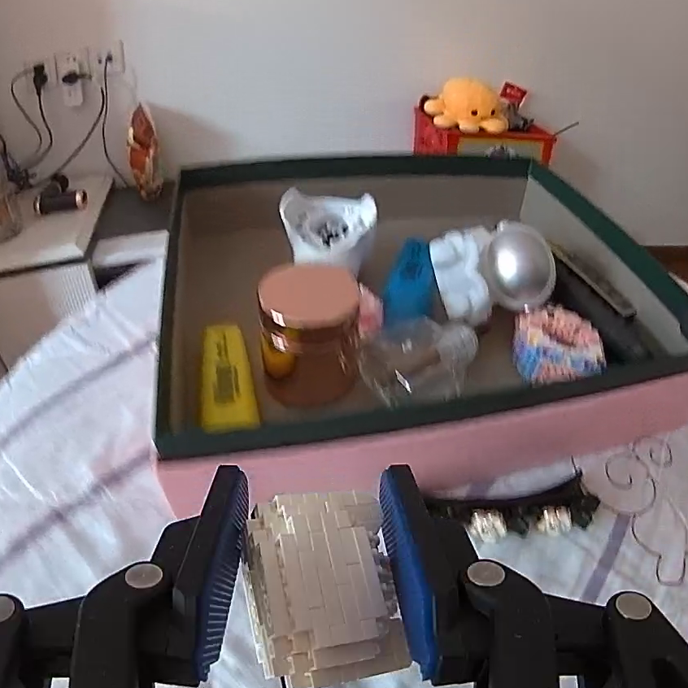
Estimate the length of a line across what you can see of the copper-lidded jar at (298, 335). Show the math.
Physical span ~ 4.3 cm
Endpoints: (261, 335), (358, 335)
Apparent span = 358 - 261 = 97 px
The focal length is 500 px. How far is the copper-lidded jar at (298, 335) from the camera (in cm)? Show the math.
Distance = focal length * physical span / apparent span = 500 * 4.3 / 97 = 22.2 cm
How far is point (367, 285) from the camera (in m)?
0.315
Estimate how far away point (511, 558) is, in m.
0.182
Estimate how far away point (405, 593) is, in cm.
8.4
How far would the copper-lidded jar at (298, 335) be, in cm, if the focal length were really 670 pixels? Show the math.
Distance = focal length * physical span / apparent span = 670 * 4.3 / 97 = 29.7 cm
